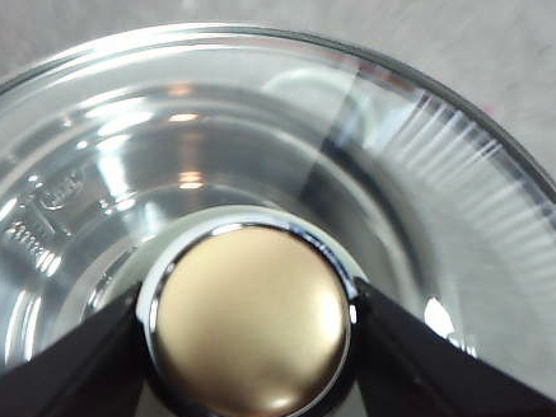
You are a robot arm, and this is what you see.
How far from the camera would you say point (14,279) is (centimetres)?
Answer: 18.4
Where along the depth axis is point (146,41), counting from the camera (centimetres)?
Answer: 18.4
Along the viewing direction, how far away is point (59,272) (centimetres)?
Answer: 19.3
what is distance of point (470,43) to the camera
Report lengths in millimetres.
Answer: 505
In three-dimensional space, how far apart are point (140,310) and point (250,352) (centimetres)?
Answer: 2.5
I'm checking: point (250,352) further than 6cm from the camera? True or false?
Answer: True.
